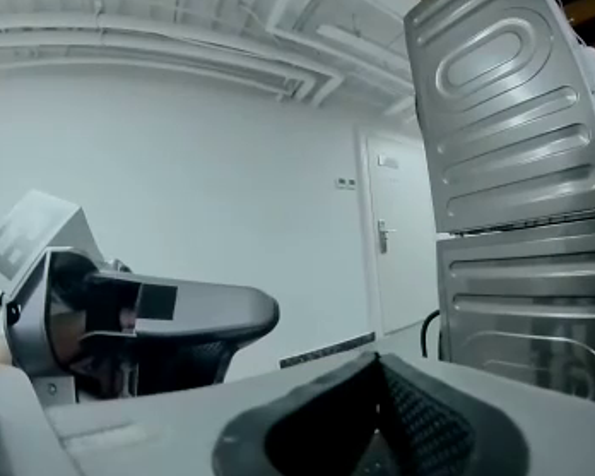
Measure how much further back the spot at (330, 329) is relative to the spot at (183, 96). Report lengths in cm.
The distance from the camera to the spot at (330, 329) exceeds that to the spot at (183, 96) by 34 centimeters.
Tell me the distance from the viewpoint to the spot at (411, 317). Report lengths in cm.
The estimated depth of the spot at (411, 317) from the camera is 264 centimeters.
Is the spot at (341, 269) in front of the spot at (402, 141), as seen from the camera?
yes
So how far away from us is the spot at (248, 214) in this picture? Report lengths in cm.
The depth of the spot at (248, 214) is 209 centimeters.
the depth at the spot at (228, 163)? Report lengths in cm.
In camera coordinates, the spot at (228, 163) has a depth of 205 centimeters.
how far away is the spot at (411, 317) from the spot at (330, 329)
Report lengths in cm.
The estimated distance from the spot at (411, 317) to the spot at (330, 329) is 103 centimeters.
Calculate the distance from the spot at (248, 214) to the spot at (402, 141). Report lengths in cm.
As the crow flies, the spot at (248, 214) to the spot at (402, 141) is 205 centimeters.
